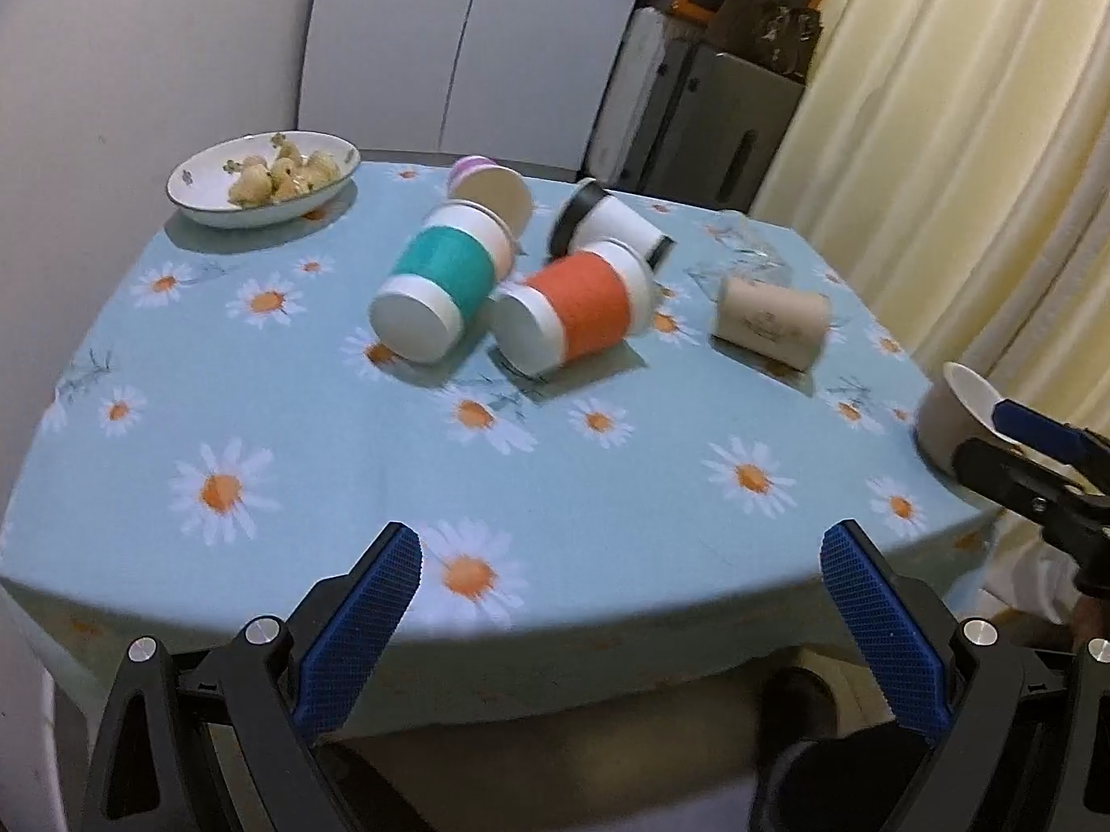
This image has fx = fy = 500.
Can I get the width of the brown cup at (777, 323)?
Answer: 5.8 cm
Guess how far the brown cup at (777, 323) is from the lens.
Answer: 37.9 cm
